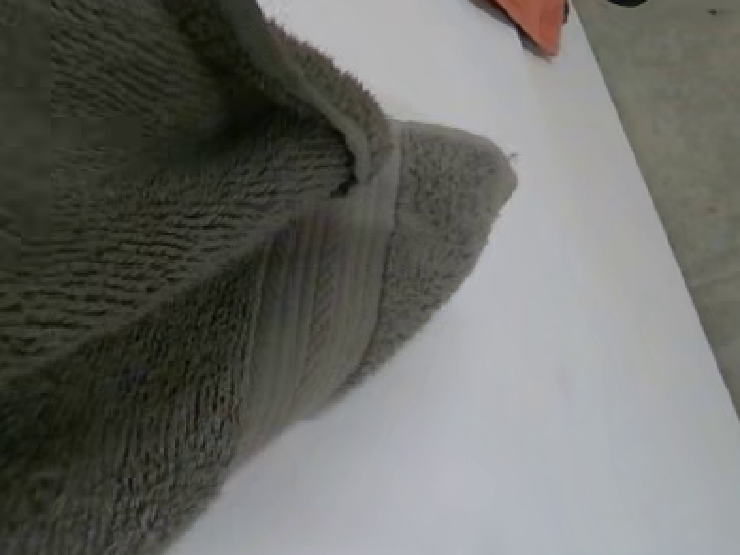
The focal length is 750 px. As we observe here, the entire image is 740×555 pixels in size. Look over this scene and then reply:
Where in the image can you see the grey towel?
(311, 275)

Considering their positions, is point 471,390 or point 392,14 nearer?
point 471,390

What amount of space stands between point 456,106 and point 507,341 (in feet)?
0.449

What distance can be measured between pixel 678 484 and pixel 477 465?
0.186m

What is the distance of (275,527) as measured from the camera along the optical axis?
0.198 metres

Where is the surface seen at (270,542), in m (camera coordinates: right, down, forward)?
(-0.026, 0.069, 0.195)

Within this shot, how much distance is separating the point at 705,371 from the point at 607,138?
7.59 inches

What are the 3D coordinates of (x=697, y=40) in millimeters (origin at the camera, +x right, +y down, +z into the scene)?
(271, -199, 638)

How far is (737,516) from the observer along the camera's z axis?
0.463 m

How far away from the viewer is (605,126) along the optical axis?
0.619 metres

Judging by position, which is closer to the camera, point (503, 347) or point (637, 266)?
point (503, 347)

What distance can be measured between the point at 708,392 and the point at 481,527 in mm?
320

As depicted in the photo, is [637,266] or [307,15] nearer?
[307,15]

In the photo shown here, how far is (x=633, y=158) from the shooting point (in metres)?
0.648

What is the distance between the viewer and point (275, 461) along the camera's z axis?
0.679 feet

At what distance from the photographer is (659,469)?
401mm

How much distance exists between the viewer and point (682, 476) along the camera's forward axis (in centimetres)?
42.2

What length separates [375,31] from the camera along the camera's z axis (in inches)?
14.36
